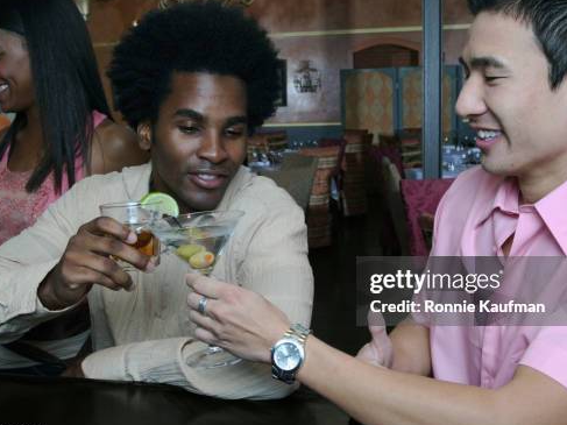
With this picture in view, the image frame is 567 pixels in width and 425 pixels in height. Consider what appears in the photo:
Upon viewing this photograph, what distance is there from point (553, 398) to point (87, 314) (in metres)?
1.36

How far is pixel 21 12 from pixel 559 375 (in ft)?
6.02

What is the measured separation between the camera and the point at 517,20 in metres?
1.27

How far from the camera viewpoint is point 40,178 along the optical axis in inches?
85.0

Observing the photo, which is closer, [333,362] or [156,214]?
[333,362]

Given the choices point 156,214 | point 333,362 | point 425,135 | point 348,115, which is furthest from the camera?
point 348,115

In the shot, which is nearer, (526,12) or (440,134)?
(526,12)

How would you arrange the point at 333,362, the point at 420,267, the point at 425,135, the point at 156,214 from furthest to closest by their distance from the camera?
the point at 425,135
the point at 420,267
the point at 156,214
the point at 333,362

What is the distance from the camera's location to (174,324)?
1731 millimetres

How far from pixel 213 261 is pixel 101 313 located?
0.52m

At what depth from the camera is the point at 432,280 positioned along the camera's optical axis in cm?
164

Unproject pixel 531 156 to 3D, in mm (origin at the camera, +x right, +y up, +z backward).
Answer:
(439, 99, -1288)

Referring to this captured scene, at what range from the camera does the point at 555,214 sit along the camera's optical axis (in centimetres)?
127

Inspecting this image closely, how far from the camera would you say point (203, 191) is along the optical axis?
66.1 inches

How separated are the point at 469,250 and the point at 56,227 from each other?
0.99 metres

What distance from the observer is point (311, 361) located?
1168 millimetres

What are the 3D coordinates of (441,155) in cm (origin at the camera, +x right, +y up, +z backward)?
(89, 32, -409)

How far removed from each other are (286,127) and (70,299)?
14.2 m

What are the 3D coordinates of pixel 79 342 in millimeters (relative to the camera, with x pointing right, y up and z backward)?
(-564, -361, -2030)

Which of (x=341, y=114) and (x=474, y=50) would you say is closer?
(x=474, y=50)

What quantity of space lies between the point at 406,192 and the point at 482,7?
2.29 meters

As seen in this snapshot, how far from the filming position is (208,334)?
1.29 metres

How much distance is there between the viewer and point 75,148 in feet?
7.22
